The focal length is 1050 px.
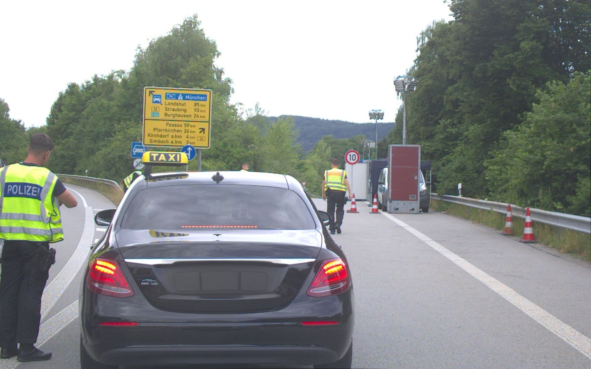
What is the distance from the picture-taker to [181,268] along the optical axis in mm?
6301

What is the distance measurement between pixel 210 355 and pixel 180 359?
0.58 feet

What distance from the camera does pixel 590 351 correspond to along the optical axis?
29.5ft

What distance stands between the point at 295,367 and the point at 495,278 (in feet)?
30.1

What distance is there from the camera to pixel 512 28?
135 feet

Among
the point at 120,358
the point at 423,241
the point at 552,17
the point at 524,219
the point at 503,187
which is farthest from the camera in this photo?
the point at 552,17

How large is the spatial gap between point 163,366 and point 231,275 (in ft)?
2.20

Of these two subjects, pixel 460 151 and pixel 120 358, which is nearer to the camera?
pixel 120 358

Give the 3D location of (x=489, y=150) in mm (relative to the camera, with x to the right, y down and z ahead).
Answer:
(8103, -1232, 43651)

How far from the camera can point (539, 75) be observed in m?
40.4

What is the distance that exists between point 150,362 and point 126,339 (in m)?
0.20

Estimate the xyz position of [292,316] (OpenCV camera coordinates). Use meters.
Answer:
(0.00, 0.81, 6.32)

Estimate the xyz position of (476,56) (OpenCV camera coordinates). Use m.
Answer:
(7.39, -5.00, 42.71)

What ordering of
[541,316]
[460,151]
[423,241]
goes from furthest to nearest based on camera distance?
1. [460,151]
2. [423,241]
3. [541,316]

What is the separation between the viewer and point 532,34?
1590 inches

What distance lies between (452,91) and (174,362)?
54921 mm

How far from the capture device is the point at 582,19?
130 feet

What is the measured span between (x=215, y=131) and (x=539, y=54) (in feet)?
59.3

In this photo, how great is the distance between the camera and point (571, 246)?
69.0 ft

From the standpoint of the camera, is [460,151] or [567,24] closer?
[567,24]

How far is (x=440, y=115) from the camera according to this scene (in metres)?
60.5

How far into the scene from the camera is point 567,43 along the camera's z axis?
4031cm

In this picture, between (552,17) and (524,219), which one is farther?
(552,17)
